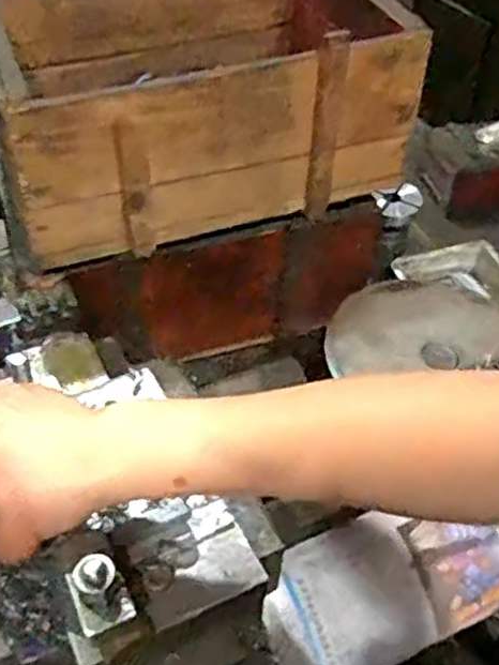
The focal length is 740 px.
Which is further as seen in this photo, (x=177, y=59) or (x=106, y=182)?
(x=177, y=59)

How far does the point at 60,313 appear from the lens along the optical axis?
603 mm

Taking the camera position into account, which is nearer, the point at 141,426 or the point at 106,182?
the point at 141,426

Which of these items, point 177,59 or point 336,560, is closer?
point 336,560

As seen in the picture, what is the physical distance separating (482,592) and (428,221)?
1.935 m

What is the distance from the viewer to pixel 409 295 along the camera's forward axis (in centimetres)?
67.8

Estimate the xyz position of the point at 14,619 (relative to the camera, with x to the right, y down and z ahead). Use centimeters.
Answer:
(-14.5, 17.7, 45.2)

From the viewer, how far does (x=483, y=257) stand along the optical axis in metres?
0.889

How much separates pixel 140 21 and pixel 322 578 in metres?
0.563

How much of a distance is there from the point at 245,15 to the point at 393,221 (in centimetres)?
28.4

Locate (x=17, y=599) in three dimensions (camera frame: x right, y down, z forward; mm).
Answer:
(-146, 168, 460)

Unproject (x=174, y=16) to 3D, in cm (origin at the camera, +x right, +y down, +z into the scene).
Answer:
(-7.8, -32.7, 75.7)

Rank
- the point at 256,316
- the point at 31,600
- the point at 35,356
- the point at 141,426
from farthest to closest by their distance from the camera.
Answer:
the point at 256,316
the point at 35,356
the point at 31,600
the point at 141,426

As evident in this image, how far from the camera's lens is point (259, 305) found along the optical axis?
2.527ft

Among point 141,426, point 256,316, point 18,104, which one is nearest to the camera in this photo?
point 141,426

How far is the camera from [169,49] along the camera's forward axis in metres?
0.774

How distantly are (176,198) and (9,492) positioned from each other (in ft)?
1.082

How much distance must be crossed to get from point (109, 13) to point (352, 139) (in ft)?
0.938

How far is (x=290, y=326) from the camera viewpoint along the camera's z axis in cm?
78.3

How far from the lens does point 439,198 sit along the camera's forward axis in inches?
96.67

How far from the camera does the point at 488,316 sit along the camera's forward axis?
0.666 m

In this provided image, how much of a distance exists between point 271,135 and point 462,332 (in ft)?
0.777

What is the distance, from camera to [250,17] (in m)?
0.779
